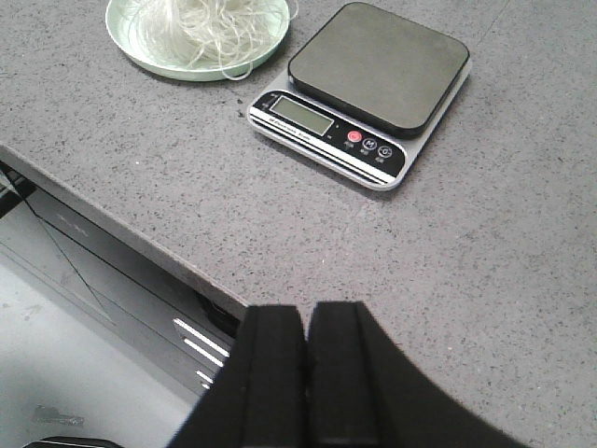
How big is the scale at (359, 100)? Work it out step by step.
Physical size ≈ 14.3 cm
Opposite edges: (300, 49), (432, 132)
Size in pixels = √((432 − 300)² + (132 − 49)²) = 156 px
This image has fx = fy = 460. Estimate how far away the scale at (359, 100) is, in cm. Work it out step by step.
Depth = focal length × physical size / size in pixels = 460 × 14.3 / 156 = 42.2 cm
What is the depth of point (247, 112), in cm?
40.0
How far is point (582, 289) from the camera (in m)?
0.355
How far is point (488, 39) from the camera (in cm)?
52.4
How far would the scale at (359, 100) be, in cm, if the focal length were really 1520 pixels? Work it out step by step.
Depth = focal length × physical size / size in pixels = 1520 × 14.3 / 156 = 139.3 cm
